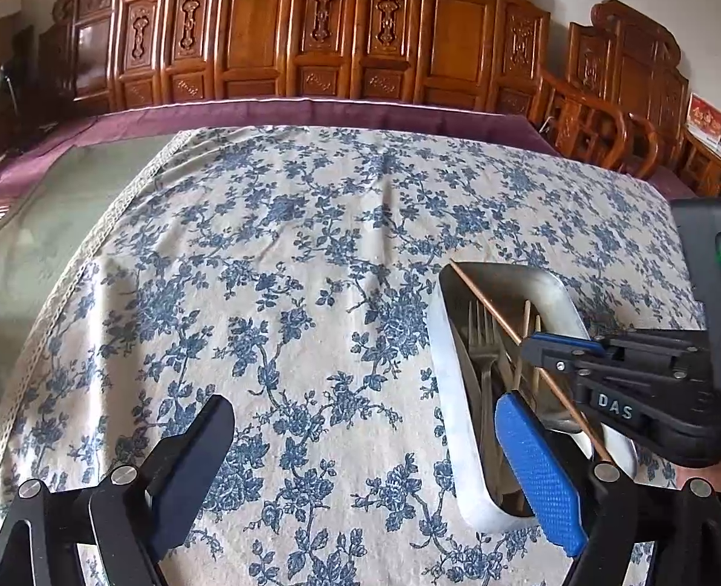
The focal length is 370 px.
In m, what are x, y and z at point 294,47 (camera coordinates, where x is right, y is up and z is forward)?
(-0.227, 0.831, 1.050)

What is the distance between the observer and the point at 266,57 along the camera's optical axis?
1066 millimetres

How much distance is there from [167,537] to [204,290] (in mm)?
295

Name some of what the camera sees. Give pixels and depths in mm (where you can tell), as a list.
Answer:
- tablecloth (276, 279): 351 mm
- metal tray (448, 363): 249 mm
- brown chopstick (487, 302)

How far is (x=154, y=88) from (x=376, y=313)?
4.406 feet

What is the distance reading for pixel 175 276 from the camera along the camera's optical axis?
0.344m

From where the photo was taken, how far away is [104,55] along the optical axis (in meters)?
0.983

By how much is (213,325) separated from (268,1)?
1.226 m

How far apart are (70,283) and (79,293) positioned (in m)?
0.027

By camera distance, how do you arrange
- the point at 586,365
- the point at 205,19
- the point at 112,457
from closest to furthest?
the point at 586,365
the point at 112,457
the point at 205,19

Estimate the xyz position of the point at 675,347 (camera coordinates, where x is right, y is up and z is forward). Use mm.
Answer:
(174, -29, 149)

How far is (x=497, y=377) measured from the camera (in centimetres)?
27.3

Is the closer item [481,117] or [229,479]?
[229,479]

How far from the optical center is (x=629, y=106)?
1.099 meters

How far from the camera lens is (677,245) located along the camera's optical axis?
19.34 inches

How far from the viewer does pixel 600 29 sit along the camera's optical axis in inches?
37.34

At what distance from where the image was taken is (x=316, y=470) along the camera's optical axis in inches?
8.97

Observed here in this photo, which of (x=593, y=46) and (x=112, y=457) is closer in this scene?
(x=112, y=457)
